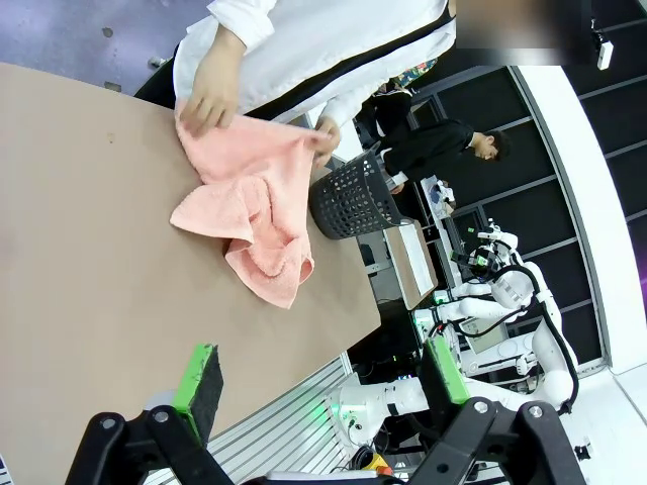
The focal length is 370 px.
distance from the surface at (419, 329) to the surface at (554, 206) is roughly 3.011 metres
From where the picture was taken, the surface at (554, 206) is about 3.856 metres away.
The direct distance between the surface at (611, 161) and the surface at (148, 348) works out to 4.840 metres.
